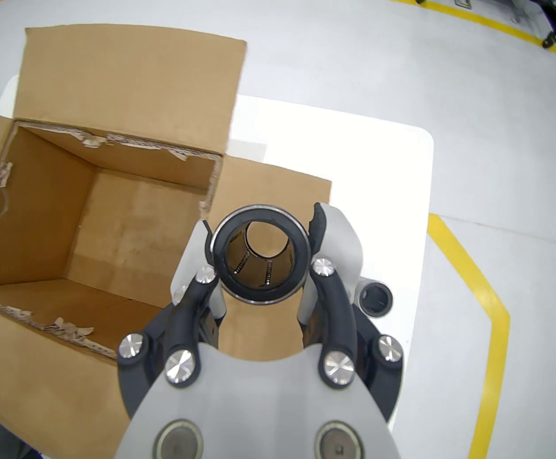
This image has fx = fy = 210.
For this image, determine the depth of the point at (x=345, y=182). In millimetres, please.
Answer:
385 millimetres
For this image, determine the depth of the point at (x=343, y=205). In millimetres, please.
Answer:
381 millimetres
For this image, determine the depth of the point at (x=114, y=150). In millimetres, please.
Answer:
258 millimetres
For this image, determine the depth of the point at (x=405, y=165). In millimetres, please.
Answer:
385 millimetres
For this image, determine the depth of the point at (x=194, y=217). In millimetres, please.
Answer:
366 millimetres
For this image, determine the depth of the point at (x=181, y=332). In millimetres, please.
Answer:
67 millimetres
